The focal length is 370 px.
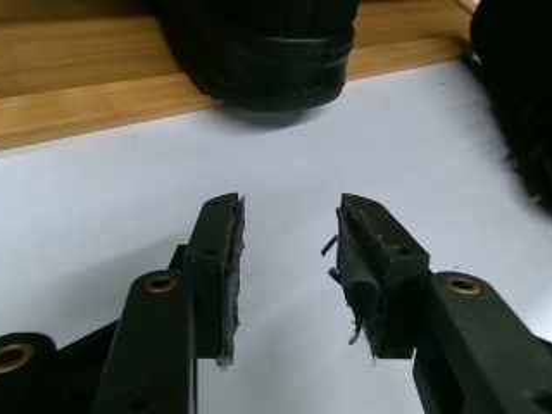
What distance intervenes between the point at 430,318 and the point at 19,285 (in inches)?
5.03

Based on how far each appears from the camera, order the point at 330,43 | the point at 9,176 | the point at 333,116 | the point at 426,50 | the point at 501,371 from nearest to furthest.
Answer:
the point at 501,371
the point at 9,176
the point at 330,43
the point at 333,116
the point at 426,50

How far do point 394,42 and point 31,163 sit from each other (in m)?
0.273

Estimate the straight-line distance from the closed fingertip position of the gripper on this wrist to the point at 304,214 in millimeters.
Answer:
66

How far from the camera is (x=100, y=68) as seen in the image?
0.613 ft

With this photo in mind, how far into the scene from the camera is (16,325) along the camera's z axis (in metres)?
0.116

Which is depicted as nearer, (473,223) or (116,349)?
(116,349)

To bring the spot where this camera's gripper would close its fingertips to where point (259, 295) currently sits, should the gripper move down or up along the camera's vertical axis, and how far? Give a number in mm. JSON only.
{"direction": "down", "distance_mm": 29}

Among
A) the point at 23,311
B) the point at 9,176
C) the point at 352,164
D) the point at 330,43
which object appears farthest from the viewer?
the point at 352,164

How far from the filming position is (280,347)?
0.139 m

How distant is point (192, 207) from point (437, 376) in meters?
0.117

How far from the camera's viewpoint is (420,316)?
79 millimetres

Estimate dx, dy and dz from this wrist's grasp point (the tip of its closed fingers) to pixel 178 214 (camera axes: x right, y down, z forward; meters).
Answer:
(-0.046, -0.003, 0.045)

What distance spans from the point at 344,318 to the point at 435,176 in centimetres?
11.7

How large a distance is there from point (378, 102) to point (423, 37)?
0.120 metres

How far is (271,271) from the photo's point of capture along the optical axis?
0.156 m

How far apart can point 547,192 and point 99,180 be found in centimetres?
26.2

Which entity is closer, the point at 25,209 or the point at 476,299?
the point at 476,299

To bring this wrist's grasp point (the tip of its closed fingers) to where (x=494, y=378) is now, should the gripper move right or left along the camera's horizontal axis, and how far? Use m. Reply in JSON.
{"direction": "right", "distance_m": 0.025}

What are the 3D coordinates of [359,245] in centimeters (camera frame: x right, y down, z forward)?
(2.0, 1.0, 9.3)

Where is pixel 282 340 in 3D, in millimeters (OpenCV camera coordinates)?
(2, 50, 140)

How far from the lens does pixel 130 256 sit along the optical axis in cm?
14.1

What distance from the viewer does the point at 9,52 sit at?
17.4 centimetres

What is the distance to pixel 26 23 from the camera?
0.189 metres

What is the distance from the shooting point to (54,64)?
0.586 feet

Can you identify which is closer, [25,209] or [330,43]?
[25,209]

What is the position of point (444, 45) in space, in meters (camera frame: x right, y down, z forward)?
(0.141, -0.135, 0.319)
